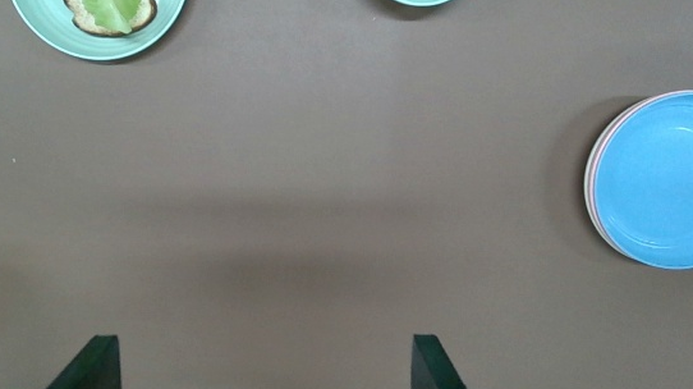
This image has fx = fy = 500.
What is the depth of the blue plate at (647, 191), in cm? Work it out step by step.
True size ≈ 18.2 cm
Edge pixels: (648, 104), (648, 264)
Apparent size = 264 - 104 = 160 px
Depth = focal length × true size / apparent size = 500 × 18.2 / 160 = 56.9 cm
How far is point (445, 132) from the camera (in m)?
0.568
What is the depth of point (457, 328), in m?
0.595
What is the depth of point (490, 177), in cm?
57.4
